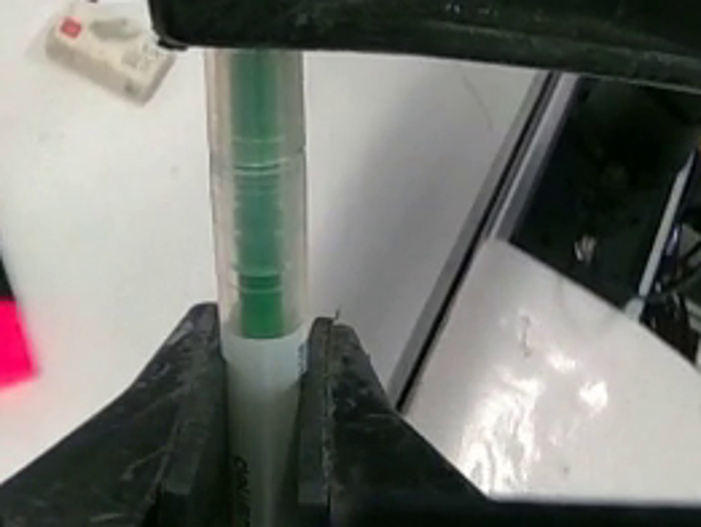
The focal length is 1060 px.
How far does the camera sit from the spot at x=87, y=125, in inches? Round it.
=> Approx. 19 in.
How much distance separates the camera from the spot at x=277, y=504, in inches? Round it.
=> Approx. 3 in.
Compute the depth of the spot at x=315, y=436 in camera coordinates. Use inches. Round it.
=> Approx. 4 in.
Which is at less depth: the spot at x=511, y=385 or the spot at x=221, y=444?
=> The spot at x=221, y=444.
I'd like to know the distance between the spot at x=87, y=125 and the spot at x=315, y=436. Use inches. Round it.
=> Approx. 17 in.
